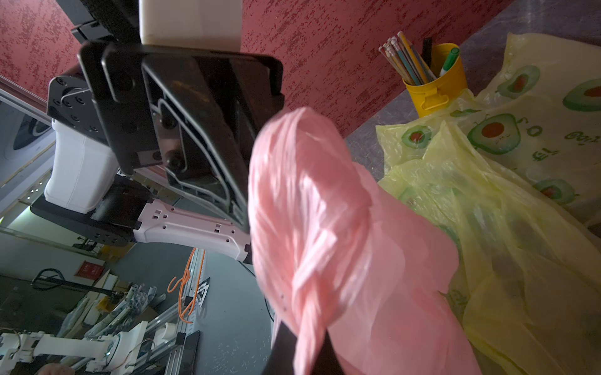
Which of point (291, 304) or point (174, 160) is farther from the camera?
point (174, 160)

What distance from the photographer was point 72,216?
0.970ft

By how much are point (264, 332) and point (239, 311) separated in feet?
0.38

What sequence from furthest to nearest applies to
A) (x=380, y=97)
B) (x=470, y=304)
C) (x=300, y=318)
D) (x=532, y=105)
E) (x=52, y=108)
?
1. (x=380, y=97)
2. (x=532, y=105)
3. (x=470, y=304)
4. (x=52, y=108)
5. (x=300, y=318)

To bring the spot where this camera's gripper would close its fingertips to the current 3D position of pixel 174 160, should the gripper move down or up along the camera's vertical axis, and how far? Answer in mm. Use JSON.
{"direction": "up", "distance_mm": 62}

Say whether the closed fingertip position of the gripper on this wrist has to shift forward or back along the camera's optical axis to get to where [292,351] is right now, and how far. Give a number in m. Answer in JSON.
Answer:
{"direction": "back", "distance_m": 0.031}

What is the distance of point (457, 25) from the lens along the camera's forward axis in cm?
52.7

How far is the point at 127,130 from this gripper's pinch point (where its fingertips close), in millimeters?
122

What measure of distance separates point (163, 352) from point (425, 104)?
97.9 centimetres

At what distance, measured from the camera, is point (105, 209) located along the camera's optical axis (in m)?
0.33

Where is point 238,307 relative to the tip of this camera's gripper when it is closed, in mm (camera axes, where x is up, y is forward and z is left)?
(-266, 480, 161)

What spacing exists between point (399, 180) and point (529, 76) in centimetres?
21.4

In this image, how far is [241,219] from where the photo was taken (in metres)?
0.08

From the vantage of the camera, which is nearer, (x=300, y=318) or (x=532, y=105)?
(x=300, y=318)

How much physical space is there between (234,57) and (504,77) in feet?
1.40

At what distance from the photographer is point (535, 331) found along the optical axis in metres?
0.22

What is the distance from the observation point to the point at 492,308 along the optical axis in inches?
9.85

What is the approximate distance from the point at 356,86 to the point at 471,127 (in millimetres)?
325

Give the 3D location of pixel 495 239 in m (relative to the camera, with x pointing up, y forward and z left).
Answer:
(-0.072, 0.287, -0.271)

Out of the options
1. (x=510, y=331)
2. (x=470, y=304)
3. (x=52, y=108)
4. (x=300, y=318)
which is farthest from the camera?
(x=470, y=304)

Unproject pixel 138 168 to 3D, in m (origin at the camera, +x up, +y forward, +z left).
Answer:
(0.009, 0.139, 0.104)

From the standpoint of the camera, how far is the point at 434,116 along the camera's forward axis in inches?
14.71

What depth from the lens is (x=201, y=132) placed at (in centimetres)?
8.1

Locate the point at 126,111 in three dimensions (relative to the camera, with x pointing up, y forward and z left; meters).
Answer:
(0.035, 0.109, 0.088)

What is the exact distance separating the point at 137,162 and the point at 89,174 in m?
0.19

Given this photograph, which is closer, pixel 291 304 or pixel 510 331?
pixel 291 304

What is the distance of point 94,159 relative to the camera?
9.04 inches
